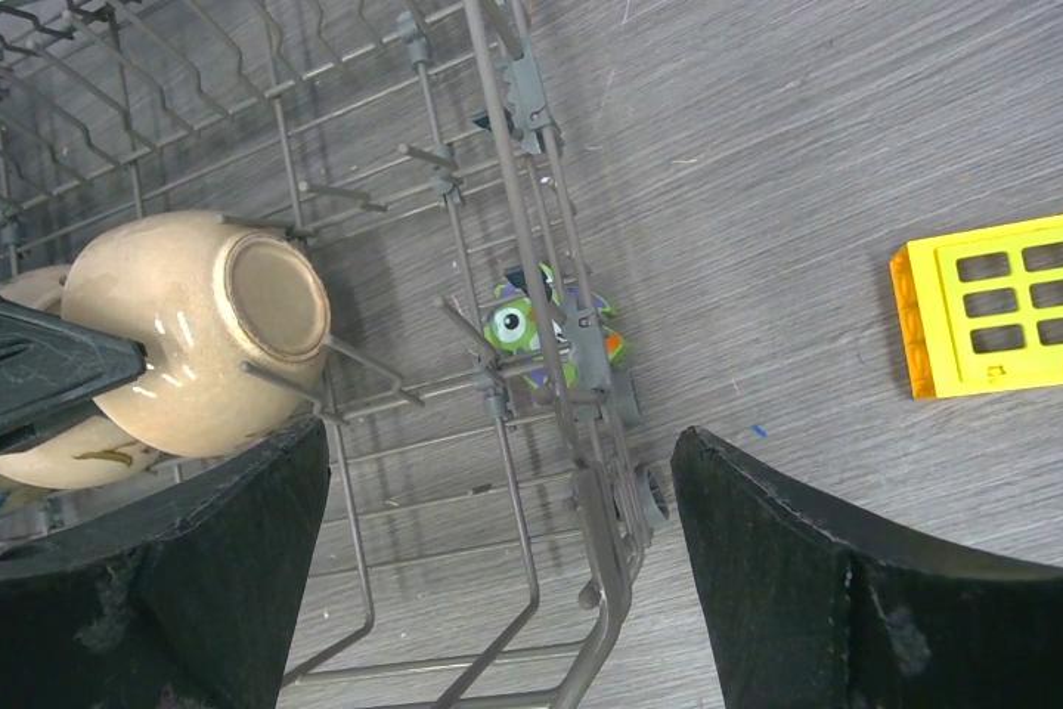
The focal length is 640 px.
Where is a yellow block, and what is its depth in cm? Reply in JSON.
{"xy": [1022, 294], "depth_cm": 23.9}
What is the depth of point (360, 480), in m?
0.361
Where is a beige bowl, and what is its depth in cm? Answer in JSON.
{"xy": [191, 284], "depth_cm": 25.7}
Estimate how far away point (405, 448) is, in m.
0.351
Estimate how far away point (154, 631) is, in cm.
7.7
